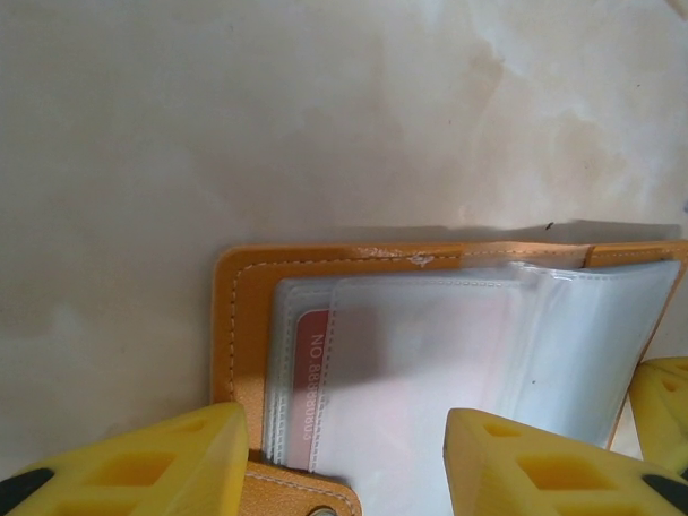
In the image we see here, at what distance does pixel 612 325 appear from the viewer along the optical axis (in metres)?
0.14

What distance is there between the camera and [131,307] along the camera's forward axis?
83mm

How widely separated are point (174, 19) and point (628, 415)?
0.21m

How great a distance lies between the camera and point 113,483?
0.07 m

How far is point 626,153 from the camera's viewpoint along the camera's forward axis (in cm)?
12.9

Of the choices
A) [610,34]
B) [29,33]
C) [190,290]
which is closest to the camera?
[29,33]

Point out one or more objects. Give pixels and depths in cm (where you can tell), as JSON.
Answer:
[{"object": "card", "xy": [311, 376], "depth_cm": 9.7}, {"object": "clear pocket", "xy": [441, 364]}]

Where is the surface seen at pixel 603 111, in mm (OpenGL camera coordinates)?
(70, 39, -119)

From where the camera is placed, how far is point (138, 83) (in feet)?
0.24

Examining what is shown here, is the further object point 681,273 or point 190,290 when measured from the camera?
point 681,273

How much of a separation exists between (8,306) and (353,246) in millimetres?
63

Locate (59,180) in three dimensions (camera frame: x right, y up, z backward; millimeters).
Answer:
(-46, 13, -72)

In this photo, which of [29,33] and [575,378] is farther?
[575,378]

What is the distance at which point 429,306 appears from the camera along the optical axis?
10.5cm

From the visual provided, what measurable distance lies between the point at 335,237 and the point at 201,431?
0.152ft

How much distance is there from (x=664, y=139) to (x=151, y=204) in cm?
14.5

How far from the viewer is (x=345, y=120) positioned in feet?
0.29

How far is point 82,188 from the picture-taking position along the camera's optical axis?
0.07 meters
